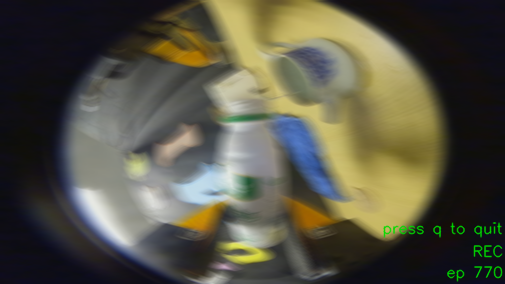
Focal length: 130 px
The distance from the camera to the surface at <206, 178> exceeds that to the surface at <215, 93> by 21 centimeters.
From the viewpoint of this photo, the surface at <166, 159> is 63 centimeters away.
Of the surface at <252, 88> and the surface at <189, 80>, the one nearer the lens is the surface at <252, 88>.
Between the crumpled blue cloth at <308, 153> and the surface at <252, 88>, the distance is 29 centimeters.
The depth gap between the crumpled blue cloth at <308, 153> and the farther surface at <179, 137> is 28 centimeters.
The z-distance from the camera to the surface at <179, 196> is 59 centimeters.
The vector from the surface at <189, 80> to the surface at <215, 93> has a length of 25 centimeters.
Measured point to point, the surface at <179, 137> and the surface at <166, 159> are 19 centimeters apart.
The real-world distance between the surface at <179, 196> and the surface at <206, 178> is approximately 26 centimeters.
